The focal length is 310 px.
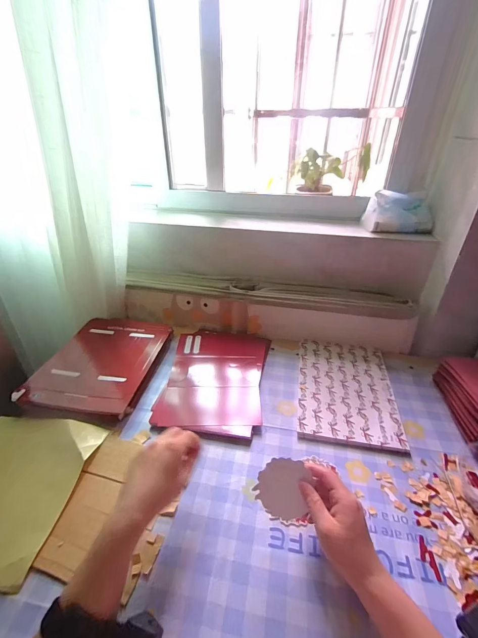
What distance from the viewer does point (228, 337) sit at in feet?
2.430

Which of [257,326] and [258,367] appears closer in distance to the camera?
[258,367]

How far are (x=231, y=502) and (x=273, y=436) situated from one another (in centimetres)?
12.5

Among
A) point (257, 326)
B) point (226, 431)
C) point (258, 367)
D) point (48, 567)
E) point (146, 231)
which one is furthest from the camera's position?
point (146, 231)

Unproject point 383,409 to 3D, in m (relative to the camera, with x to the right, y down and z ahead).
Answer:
(0.256, 0.161, 0.542)

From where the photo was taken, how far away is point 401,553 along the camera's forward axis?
36.9cm

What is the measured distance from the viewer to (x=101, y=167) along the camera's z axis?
2.060ft

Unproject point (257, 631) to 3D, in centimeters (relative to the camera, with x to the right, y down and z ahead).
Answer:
(1.9, 31.9, 31.3)

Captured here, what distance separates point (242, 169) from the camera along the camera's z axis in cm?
104.2

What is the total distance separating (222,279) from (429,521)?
0.580 m

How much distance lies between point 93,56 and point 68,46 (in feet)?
0.166

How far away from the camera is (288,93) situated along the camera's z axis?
0.921 meters

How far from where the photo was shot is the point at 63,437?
0.485 m

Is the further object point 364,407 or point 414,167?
point 414,167

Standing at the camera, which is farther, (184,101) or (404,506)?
(184,101)

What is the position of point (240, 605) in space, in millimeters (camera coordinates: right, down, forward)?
(2, 307, 327)

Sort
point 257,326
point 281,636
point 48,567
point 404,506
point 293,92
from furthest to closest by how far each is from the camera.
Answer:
point 293,92 → point 257,326 → point 404,506 → point 48,567 → point 281,636

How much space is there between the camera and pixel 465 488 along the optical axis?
422 mm

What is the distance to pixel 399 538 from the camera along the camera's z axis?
1.255 feet

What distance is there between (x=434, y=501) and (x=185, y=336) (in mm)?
526

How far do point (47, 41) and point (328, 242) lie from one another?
1009 mm

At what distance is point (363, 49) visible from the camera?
2.980ft

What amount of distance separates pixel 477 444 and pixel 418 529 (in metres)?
0.167
